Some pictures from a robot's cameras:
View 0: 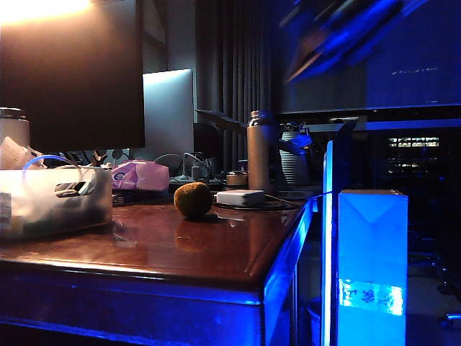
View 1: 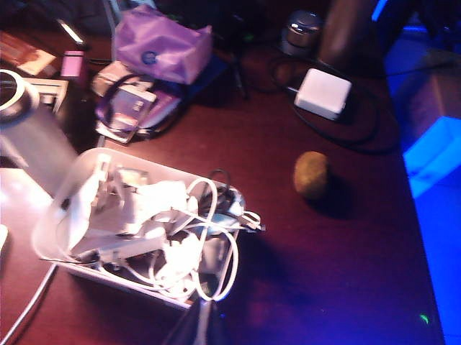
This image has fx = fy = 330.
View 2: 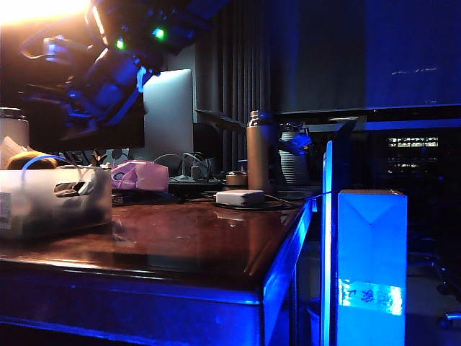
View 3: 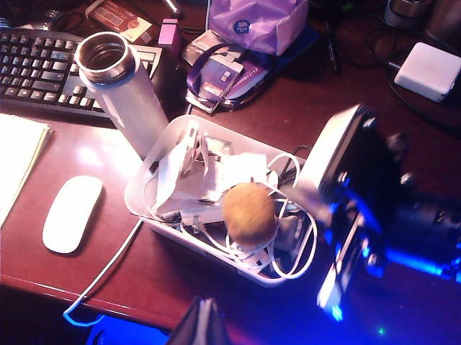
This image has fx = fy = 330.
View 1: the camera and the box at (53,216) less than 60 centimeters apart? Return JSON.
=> {"answer": true}
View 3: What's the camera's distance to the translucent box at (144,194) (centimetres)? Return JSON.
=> {"answer_cm": 42.1}
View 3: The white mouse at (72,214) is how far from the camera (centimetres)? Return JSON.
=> {"answer_cm": 47.1}
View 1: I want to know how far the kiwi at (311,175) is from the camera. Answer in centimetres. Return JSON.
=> {"answer_cm": 46.7}
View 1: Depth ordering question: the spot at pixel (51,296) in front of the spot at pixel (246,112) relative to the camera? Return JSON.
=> {"answer": true}
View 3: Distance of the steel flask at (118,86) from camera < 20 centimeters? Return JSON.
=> {"answer": false}
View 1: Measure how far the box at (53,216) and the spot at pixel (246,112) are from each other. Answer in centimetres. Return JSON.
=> {"answer_cm": 34.3}
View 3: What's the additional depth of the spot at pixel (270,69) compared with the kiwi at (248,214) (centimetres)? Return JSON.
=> {"answer_cm": 20.5}
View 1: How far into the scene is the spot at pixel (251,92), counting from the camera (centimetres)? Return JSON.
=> {"answer_cm": 60.6}
